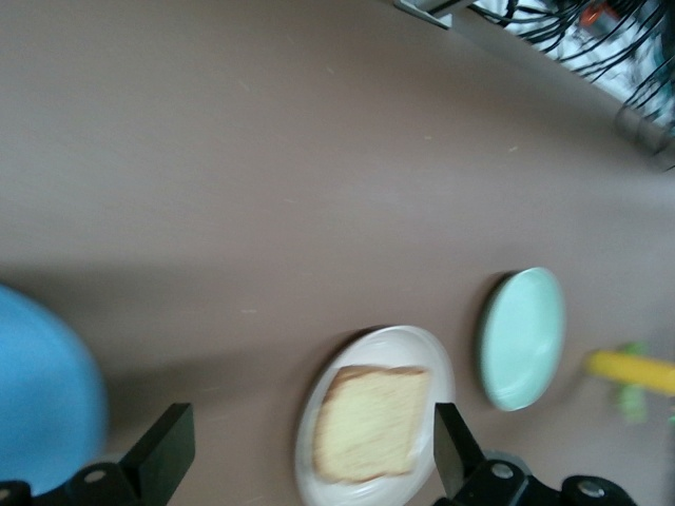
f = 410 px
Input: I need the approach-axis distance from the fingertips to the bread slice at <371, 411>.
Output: In the pointing direction, the distance still to close between the jaws and the bread slice at <371, 411> is 24.2 centimeters.
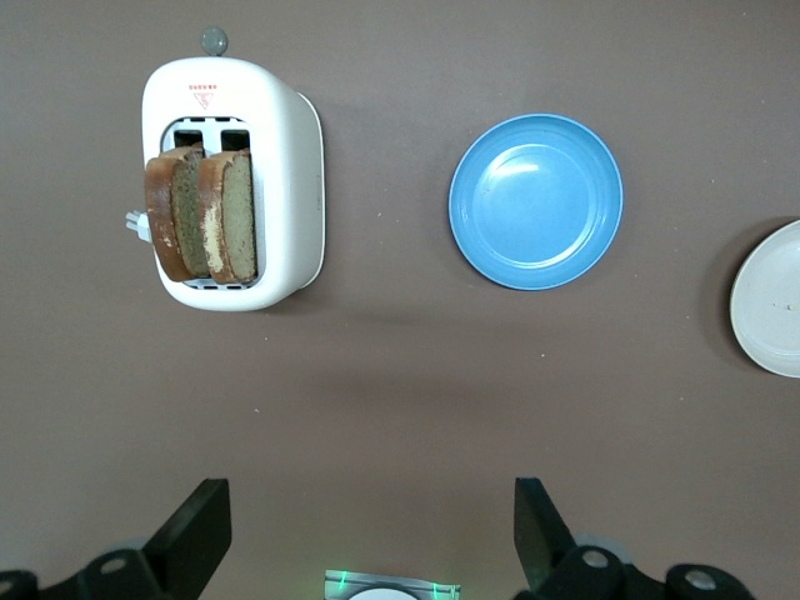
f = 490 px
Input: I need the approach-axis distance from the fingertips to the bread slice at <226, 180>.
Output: In the pointing direction, the distance still to close between the jaws and the bread slice at <226, 180> is 22.0 centimeters.
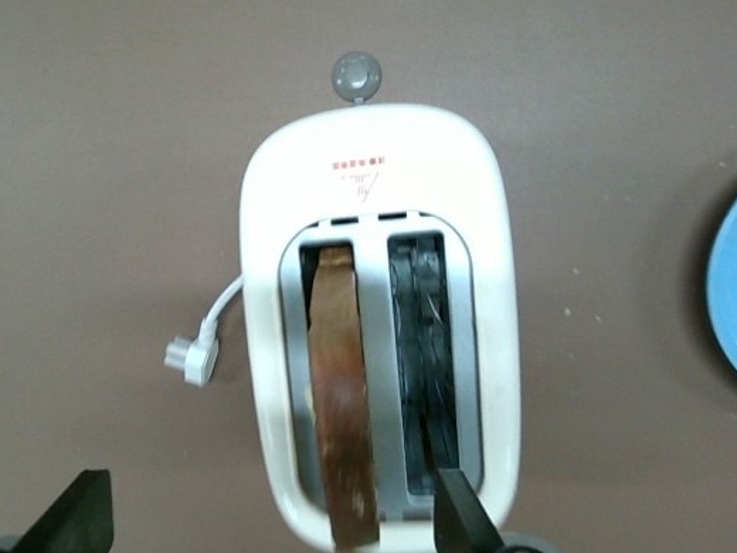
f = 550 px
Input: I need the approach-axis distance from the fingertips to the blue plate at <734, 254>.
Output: In the pointing direction, the distance still to close between the jaws and the blue plate at <734, 254> is 21.2 centimeters.
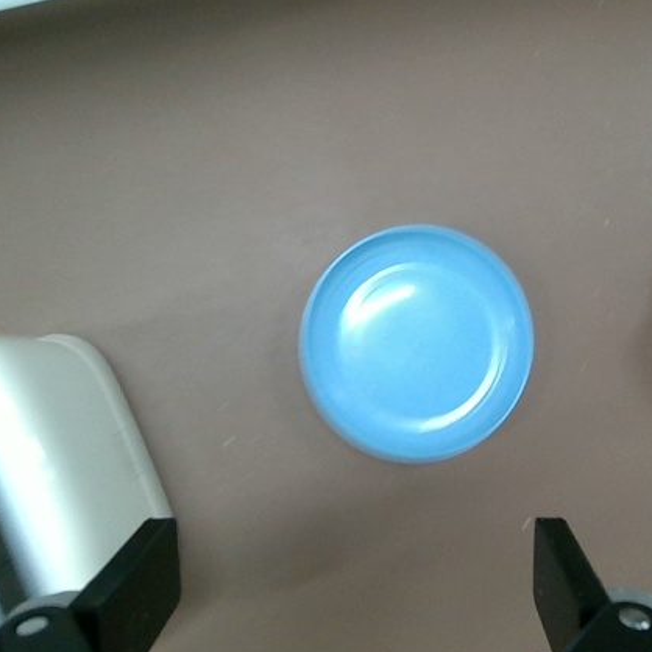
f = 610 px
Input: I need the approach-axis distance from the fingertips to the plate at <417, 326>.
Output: In the pointing direction, the distance still to close between the jaws and the plate at <417, 326> is 37.3 centimeters.
